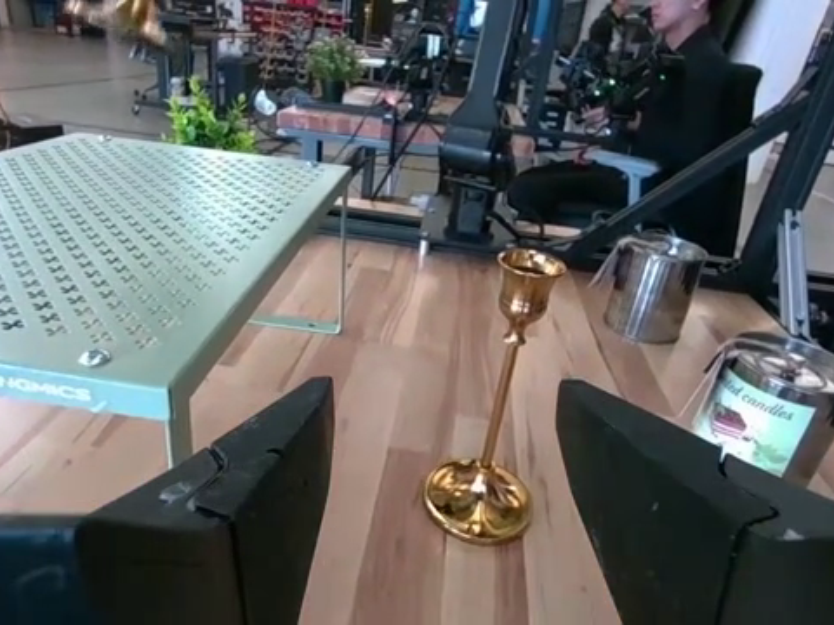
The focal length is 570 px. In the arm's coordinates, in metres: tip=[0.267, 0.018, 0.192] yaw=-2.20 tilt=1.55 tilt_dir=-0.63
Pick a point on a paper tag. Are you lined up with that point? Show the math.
Paper tag: at (754, 424)
Spot straight below the gripper: below the image
Gap right in the image: about 0.228 m
Gap up in the image: about 0.215 m
Image right, in the arm's axes = (cos(yaw), sin(yaw)) = (cos(-2.20), sin(-2.20)) = (-0.589, -0.808)
Image up, in the arm's axes = (-sin(yaw), cos(yaw)) = (0.808, -0.589)
Move = gap right * image right + gap up * image up = 0.228 * (-0.589, -0.808) + 0.215 * (0.808, -0.589) = (0.039, -0.311) m
New position = tip + move = (0.267, 0.018) + (0.039, -0.311) = (0.306, -0.293) m
Length of the move = sqrt(0.039^2 + (-0.311)^2) = 0.313 m
Lined up (within 0.02 m)? 0.313 >= 0.02, so no
